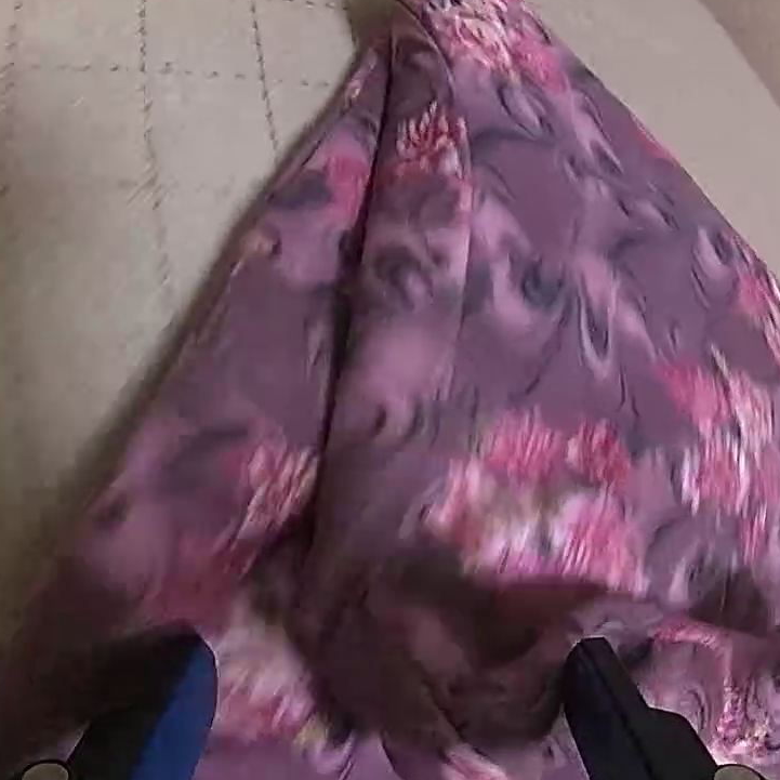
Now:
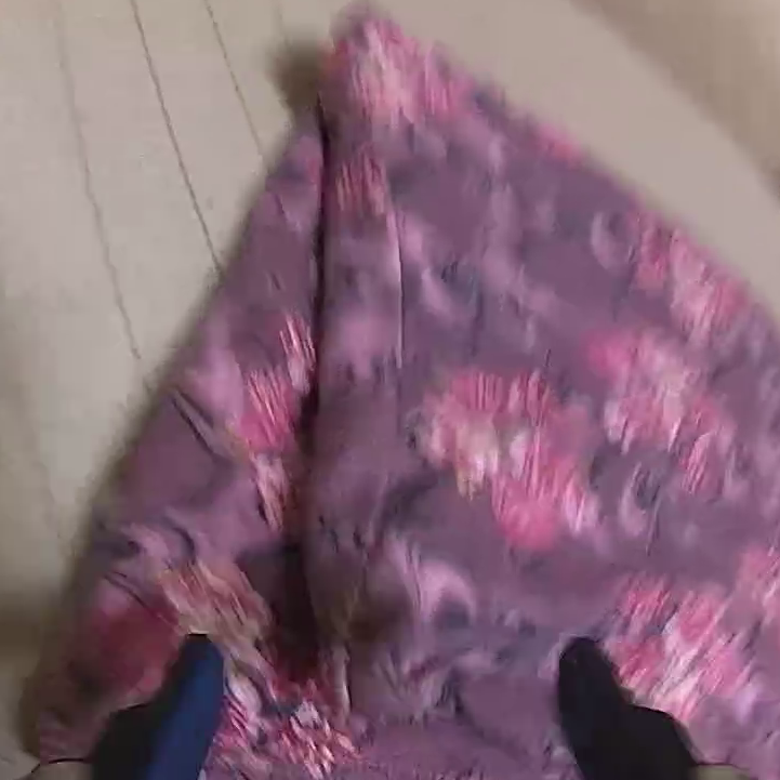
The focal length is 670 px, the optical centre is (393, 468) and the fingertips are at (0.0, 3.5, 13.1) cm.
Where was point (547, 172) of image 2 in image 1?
[645, 171]
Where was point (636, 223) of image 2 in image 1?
[736, 245]
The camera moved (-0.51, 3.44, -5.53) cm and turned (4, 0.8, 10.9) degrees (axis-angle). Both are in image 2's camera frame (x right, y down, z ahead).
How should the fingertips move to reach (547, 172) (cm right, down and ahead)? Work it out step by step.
Match in image 1: (645, 171)
Lens distortion: noticeable, but triangulation still works here
With the camera's turn undone = (645, 171) rotated by (-4, -0.8, -10.9) degrees = (573, 187)
Disparity in x = 573 - 547 = 26 px
Pixels from centre = 573 - 393 = 180 px
Depth = (focal length * move right - pixels from centre * move ahead) / disparity = (670 * (-0.51) - 180 * (-5.53)) / 26 = (-341.7 - (-995.4)) / 26 = 653.7 / 26 = 25.1 cm
Right of the camera ≈ 6.3 cm
Down from the camera ≈ -12.1 cm
From the fingertips = (right, down, depth) - fingertips = (6.3, -12.1, 25.1) - (0.0, 3.5, 13.1) = (6.3, -15.6, 12.0) cm
Between the fingers? no
